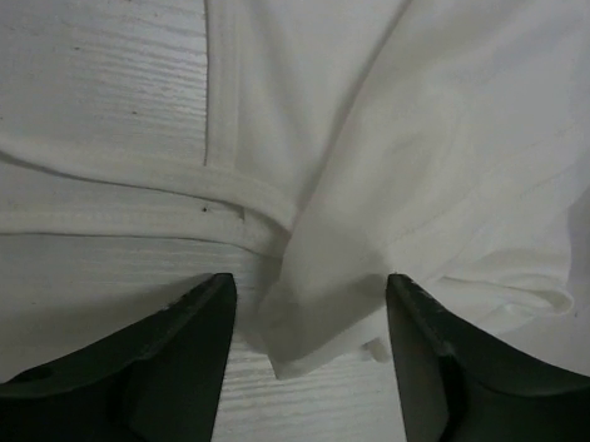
1. How much approach distance remains between the fingertips and the garment @ (x=424, y=87)?
[1] 27 cm [2] 13 cm [3] 3 cm [4] 6 cm
4
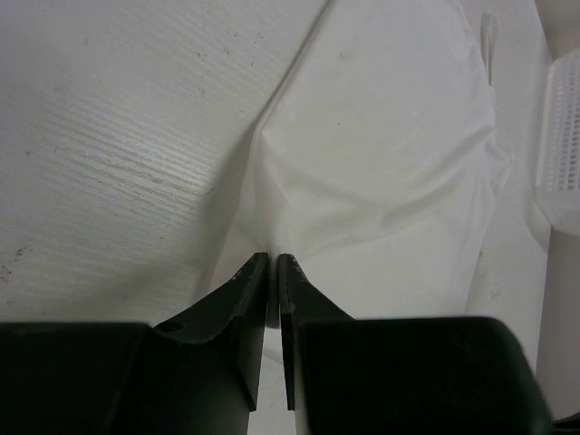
2. How much approach distance remains between the fingertips and the white fabric @ (x=379, y=168)?
[1] 6 cm [2] 12 cm
2
